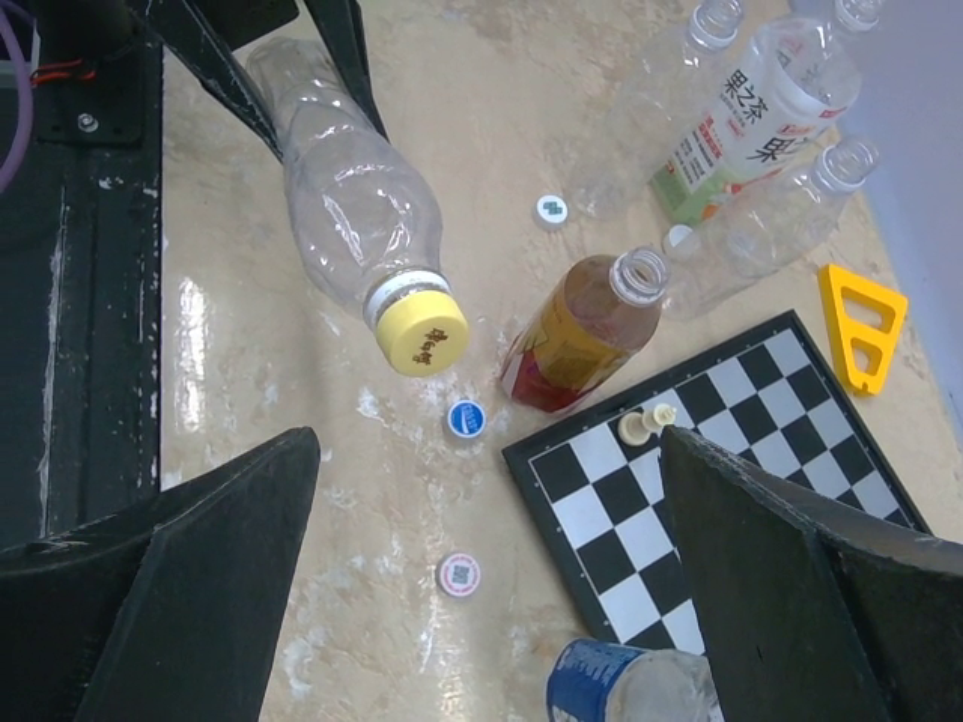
Prompt: Answer with the object that is smaller in real life, the yellow cap at [423, 331] or the bottle at [366, 217].
Response: The yellow cap

Prompt: Does the white cap at [456, 572] span less than 1.3 cm in width?
Response: No

Prompt: The white cap at [456, 572] is staying where it is; to get the yellow cap at [423, 331] there, must it go farther from the camera or closer to it?
Response: Farther

Prompt: Measured from the camera, is the bottle at [366, 217] closer or farther than the chessboard at [760, 394]?
Response: Closer

Prompt: From the camera's view, to reach the chessboard at [760, 394], which way must the yellow cap at [423, 331] travel horizontally?
Response: Right

Prompt: left or right: which way does the white cap at [456, 572] go to reach the chessboard at [760, 394]?
Response: Right

Prompt: In the wrist camera image, which vertical direction is the white cap at [456, 572] from the chessboard at [760, 394]? Reply with down or up.
Response: Down

Prompt: Which horizontal direction in the frame leads the bottle at [366, 217] to the chessboard at [760, 394]?
Response: Right

